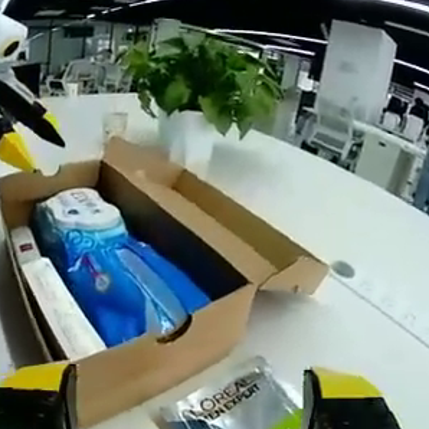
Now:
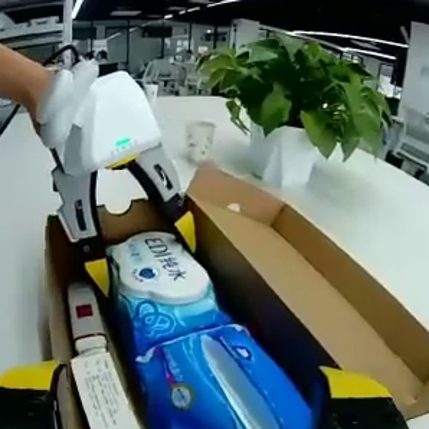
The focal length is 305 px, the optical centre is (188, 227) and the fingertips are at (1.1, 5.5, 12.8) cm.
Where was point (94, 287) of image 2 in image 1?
[32, 230]
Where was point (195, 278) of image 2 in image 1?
[109, 213]
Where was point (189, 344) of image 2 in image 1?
[107, 251]
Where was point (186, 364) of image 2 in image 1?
[105, 262]
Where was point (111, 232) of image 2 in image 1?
[44, 189]
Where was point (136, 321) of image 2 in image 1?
[67, 243]
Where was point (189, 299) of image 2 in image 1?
[106, 226]
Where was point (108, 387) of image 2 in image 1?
[50, 277]
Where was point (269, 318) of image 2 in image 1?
[168, 240]
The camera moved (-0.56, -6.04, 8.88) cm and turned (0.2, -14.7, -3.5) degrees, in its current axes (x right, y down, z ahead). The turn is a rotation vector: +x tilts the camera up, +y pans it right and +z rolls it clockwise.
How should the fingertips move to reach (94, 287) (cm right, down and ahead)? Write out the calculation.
Match in image 1: (32, 230)
Lens distortion: noticeable, but triangulation still works here
Corrected for the turn = (32, 230) rotated by (-0.2, 14.7, 3.5) degrees = (121, 224)
Parallax in y = 224 − 287 = -63 px
Pixels from centre = 224 − 227 = -3 px
Depth = (focal length × move down − pixels from centre × move ahead) / parallax = (305 × (-6.04) − (-3) × 8.88) / (-63) = (-1842.2 − (-26.64)) / (-63) = -1815.56 / (-63) = 28.8 cm
Right of the camera ≈ -9.4 cm
Down from the camera ≈ 5.9 cm
From the fingertips = (right, down, depth) − fingertips = (-9.4, 5.9, 28.8) − (1.1, 5.5, 12.8) = (-10.5, 0.4, 16.0) cm
Between the fingers? no
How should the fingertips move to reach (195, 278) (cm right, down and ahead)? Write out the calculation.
Match in image 1: (109, 213)
Lens distortion: small
Corrected for the turn = (109, 213) rotated by (-0.2, 14.7, 3.5) degrees = (190, 212)
Parallax in y = 212 − 278 = -66 px
Pixels from centre = 212 − 227 = -15 px
Depth = (focal length × move down − pixels from centre × move ahead) / parallax = (305 × (-6.04) − (-15) × 8.88) / (-66) = (-1842.2 − (-133.2)) / (-66) = -1709 / (-66) = 25.9 cm
Right of the camera = (x − centre x) × depth / focal length = (195 − 188) × 25.9 / 305 = 0.6 cm
Down from the camera = (y − centre y) × depth / focal length = (278 − 227) × 25.9 / 305 = 4.3 cm
From the fingertips = (right, down, depth) − fingertips = (0.6, 4.3, 25.9) − (1.1, 5.5, 12.8) = (-0.5, -1.2, 13.1) cm
Between the fingers? no
